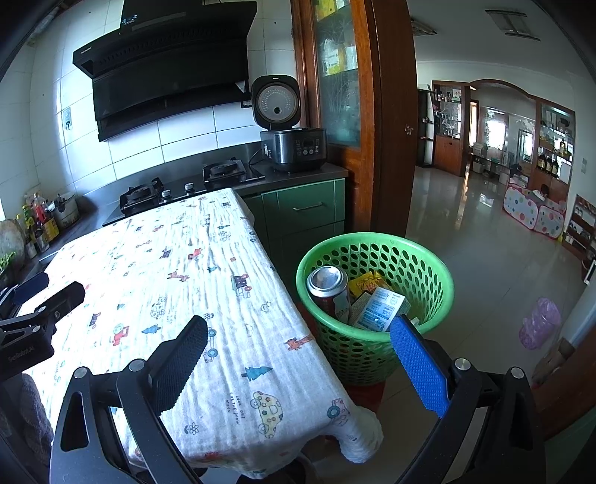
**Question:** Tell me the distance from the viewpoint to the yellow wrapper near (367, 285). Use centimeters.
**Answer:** 48.6 centimeters

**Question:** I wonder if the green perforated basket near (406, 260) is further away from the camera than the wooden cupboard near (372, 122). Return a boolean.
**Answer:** False

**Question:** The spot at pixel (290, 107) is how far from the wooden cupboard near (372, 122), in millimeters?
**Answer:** 490 millimeters

